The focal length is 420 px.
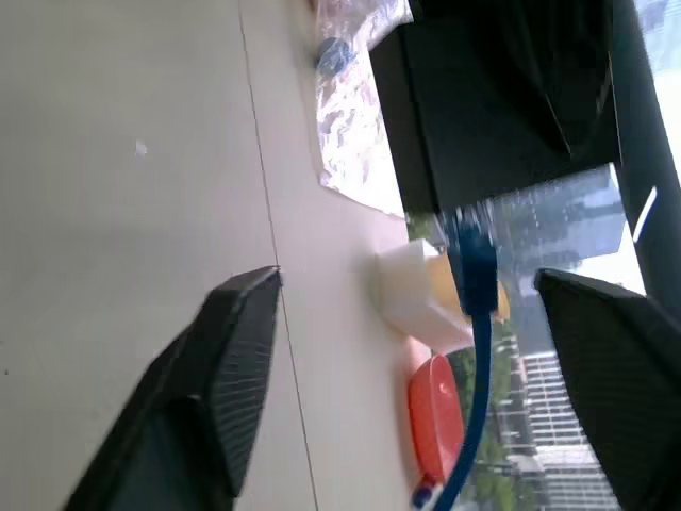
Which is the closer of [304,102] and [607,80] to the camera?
[607,80]

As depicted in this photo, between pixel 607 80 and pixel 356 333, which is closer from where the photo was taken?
pixel 607 80

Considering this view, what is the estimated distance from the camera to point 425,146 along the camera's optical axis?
0.093m

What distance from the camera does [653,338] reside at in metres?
0.063

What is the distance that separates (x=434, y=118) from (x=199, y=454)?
7.9cm

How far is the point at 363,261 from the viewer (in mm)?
456

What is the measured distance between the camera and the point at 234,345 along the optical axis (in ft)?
0.218

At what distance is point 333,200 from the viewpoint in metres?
0.421

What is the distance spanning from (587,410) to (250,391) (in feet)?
0.203

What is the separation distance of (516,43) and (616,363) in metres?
0.067

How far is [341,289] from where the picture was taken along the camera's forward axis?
15.45 inches

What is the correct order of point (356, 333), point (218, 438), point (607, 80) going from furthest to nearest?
point (356, 333), point (607, 80), point (218, 438)

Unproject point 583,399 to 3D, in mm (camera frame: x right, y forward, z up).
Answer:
(46, 78, -27)

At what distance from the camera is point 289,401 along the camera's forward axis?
0.271 m

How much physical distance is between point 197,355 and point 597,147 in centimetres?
9.2

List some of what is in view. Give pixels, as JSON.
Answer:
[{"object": "thin bright-blue Ethernet cable", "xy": [482, 362]}]

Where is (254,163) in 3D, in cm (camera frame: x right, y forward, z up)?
(-5.8, 30.3, 6.7)

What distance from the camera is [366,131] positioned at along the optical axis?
492 mm
